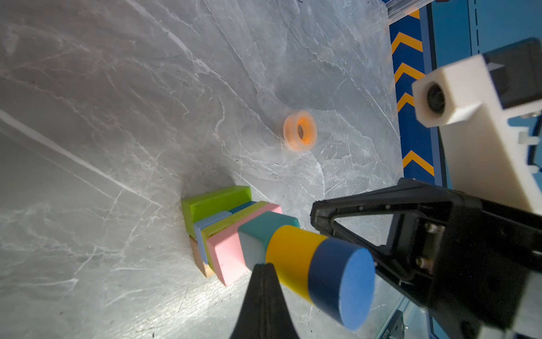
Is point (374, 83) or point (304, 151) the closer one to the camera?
point (304, 151)

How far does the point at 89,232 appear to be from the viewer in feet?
0.463

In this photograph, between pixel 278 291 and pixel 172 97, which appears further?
pixel 172 97

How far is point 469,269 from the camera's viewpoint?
0.354 feet

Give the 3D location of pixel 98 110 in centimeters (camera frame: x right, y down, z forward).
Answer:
(-12.7, -4.0, 14.6)

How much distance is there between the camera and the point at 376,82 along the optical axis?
45.0cm

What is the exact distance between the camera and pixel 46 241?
128 mm

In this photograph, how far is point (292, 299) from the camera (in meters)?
0.263

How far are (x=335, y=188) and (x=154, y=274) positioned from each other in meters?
0.283

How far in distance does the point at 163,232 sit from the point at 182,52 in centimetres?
16.0

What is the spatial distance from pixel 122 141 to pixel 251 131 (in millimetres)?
127

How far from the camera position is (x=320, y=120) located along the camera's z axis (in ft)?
1.032

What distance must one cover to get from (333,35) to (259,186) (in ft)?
0.988

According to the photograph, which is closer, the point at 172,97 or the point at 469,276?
the point at 469,276

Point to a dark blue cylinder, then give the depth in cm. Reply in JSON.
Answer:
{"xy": [340, 281], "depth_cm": 7.2}

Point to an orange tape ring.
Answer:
(299, 130)

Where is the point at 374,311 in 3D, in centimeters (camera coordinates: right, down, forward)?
(23.7, 29.2, 40.8)

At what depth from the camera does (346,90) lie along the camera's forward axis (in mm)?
367

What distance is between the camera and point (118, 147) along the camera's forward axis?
153mm
